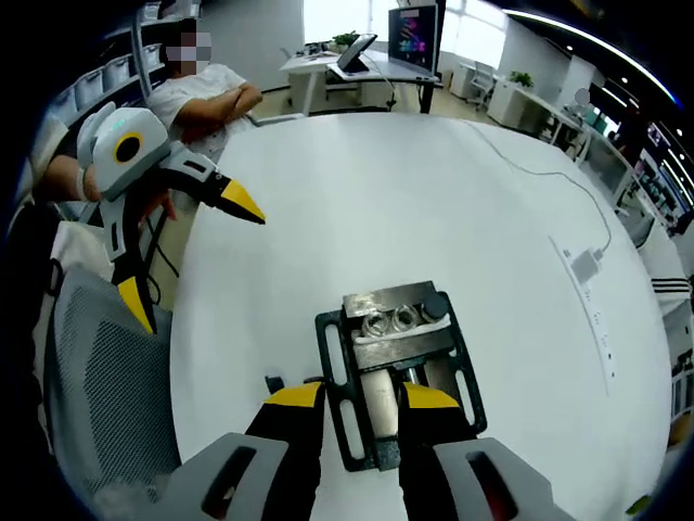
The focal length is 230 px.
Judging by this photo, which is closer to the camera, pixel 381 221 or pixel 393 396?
pixel 393 396

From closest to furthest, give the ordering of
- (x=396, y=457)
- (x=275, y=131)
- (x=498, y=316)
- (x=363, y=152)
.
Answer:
(x=396, y=457), (x=498, y=316), (x=363, y=152), (x=275, y=131)

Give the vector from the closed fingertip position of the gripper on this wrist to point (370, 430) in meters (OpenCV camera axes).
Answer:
(0.005, 0.062, 0.030)

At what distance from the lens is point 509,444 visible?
0.500 ft

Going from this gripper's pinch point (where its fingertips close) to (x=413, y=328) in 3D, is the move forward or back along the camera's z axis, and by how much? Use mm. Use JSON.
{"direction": "forward", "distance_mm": 42}

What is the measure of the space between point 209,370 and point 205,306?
75mm

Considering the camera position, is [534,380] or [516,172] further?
[516,172]

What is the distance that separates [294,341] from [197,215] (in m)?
0.265

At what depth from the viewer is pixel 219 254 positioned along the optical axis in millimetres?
256

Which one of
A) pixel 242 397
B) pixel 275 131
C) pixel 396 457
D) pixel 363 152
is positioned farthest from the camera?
pixel 275 131

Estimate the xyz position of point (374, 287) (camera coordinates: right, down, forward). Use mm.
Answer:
(16, 11, 240)

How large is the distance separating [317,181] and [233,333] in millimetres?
243

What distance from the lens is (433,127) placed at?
0.455 m

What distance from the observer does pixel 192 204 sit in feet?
2.716

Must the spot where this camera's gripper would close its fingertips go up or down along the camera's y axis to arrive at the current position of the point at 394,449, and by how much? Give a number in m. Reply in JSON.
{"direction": "down", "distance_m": 0.074}

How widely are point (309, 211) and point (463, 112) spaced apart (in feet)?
11.307

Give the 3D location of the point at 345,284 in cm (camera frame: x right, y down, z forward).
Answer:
(-1.5, 0.9, 24.0)

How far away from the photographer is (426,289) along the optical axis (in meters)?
0.191

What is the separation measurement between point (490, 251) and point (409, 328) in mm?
187

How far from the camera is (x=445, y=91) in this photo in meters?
3.014

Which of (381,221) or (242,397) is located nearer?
(242,397)

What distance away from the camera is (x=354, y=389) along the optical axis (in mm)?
183

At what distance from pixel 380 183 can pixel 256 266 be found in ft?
0.692

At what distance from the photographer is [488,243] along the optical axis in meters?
0.277

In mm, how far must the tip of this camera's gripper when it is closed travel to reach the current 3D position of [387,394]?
53

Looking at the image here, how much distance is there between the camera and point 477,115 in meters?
2.436

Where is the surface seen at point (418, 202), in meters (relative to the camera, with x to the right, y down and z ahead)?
(0.083, -0.105, 0.307)
